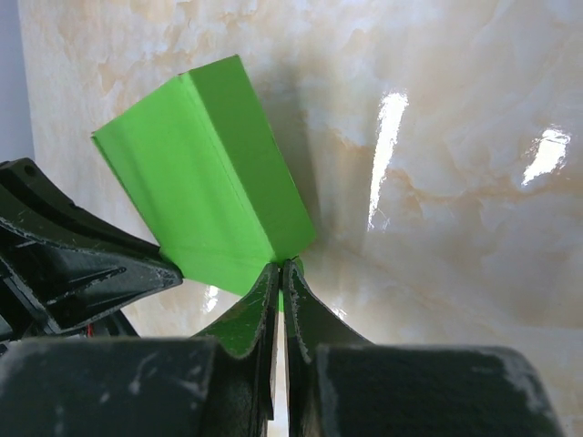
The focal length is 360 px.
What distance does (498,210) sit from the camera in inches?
4.43

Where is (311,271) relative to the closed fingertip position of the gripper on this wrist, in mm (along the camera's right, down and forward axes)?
(14, 5, 27)

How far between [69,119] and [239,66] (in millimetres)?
375

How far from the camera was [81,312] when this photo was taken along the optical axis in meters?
0.225

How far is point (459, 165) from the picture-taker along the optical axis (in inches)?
4.67

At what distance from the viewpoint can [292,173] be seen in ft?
0.569

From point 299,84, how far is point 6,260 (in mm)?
183

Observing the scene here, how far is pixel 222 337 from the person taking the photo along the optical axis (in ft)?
0.245

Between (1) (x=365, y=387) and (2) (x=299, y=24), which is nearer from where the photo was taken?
(1) (x=365, y=387)

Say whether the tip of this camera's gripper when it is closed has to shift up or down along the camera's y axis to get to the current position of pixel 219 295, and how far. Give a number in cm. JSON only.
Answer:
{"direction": "down", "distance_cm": 3.0}

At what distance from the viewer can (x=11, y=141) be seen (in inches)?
23.43

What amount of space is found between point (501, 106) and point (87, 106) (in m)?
0.384

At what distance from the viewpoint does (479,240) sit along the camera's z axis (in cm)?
11.8

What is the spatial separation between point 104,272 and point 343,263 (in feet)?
0.494

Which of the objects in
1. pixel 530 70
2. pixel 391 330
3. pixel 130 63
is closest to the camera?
pixel 530 70

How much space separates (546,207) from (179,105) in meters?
0.127

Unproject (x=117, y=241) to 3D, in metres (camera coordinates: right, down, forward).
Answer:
(-0.112, 0.013, 0.228)

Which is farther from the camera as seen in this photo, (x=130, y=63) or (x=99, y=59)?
(x=99, y=59)

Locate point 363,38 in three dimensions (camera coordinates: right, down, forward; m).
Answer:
(0.028, -0.070, 0.135)

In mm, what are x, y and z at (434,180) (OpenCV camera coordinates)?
(50, -14, 126)

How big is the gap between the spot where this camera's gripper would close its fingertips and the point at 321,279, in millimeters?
30

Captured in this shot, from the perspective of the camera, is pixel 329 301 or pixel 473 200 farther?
pixel 329 301

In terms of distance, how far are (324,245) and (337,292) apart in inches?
0.90

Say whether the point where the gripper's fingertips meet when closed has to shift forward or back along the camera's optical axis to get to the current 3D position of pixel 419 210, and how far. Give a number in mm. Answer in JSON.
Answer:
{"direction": "back", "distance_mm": 18}

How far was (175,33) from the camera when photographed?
22.6 centimetres

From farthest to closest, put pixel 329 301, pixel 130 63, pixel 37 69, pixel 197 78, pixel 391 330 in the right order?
pixel 37 69
pixel 130 63
pixel 329 301
pixel 391 330
pixel 197 78

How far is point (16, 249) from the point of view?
0.199 m
